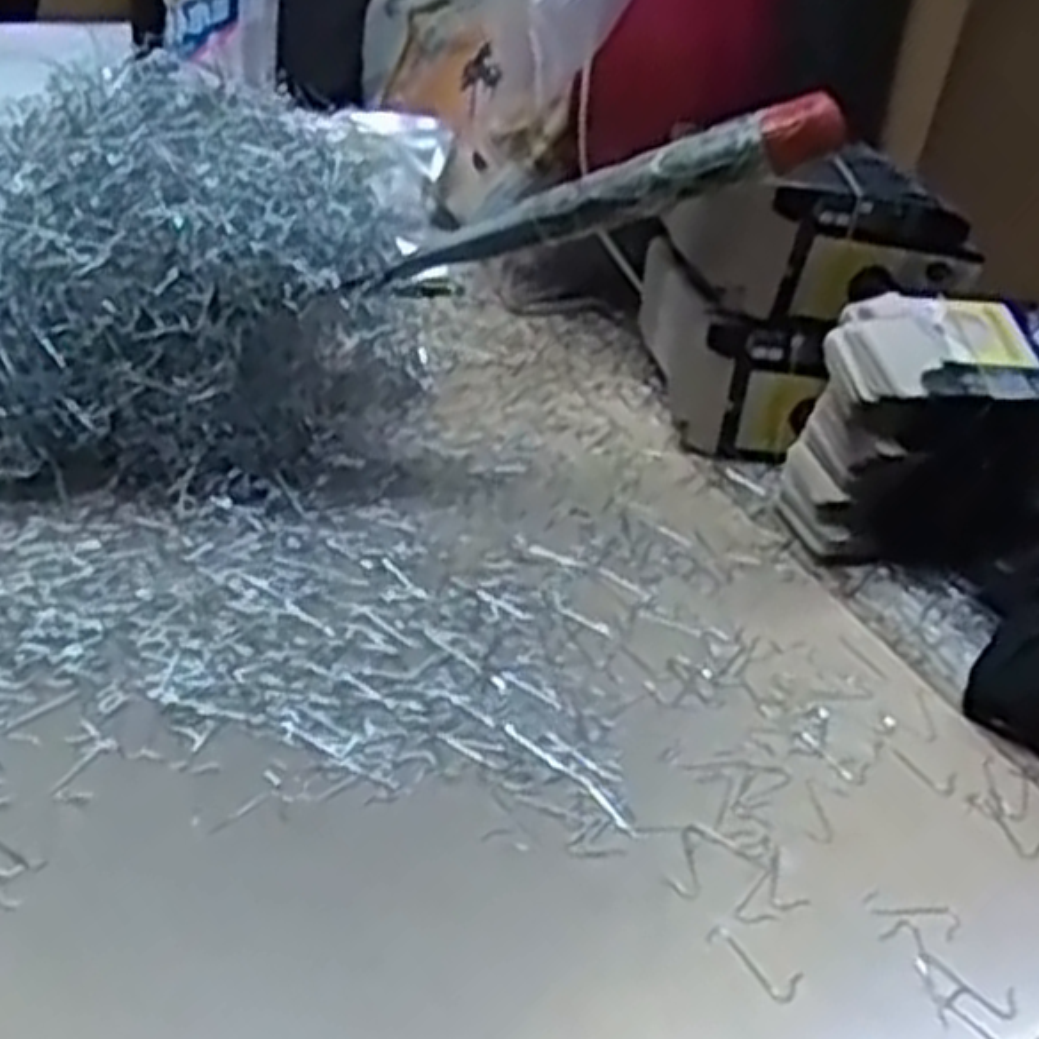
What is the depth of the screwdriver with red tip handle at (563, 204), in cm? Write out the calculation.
Endpoints: (344, 284), (844, 117)
Actual size ≈ 22.9 cm
Size in the image = √((844 − 344)² + (284 − 117)²) = 527 px
Focal length ≈ 1410 px
Depth = focal length × actual size / size in the image = 1410 × 22.9 / 527 = 61.3 cm
